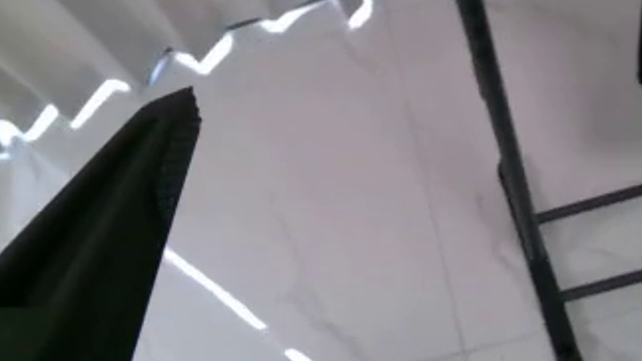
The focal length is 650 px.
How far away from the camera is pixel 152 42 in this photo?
1.62m

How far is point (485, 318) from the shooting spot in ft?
3.51

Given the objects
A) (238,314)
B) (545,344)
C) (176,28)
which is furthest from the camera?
(176,28)

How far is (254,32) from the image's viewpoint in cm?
159.4

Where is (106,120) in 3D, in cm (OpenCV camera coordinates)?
(-50.3, -14.5, 159.5)

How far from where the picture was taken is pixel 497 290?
1.08 metres

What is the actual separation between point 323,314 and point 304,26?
71.5cm

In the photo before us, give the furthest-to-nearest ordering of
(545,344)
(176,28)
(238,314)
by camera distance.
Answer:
(176,28)
(238,314)
(545,344)

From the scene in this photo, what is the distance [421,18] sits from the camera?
1439mm

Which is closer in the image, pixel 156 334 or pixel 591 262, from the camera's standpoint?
pixel 591 262

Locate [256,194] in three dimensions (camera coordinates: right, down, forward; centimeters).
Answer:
(-12.7, 2.7, 136.0)

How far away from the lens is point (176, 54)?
64.67 inches

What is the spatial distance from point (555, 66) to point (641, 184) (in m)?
0.32

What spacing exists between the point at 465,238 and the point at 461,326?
0.16 m

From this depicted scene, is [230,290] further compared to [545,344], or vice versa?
[230,290]

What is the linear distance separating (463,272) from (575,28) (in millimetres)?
581

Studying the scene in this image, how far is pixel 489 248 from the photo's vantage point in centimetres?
112.6

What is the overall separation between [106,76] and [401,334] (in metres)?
0.97

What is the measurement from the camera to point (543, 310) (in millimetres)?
1014

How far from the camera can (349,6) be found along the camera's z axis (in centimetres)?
152.0

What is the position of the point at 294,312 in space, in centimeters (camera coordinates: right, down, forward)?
(-4.3, 23.5, 120.2)

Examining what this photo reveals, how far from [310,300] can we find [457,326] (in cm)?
27.4

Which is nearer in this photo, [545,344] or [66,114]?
[545,344]
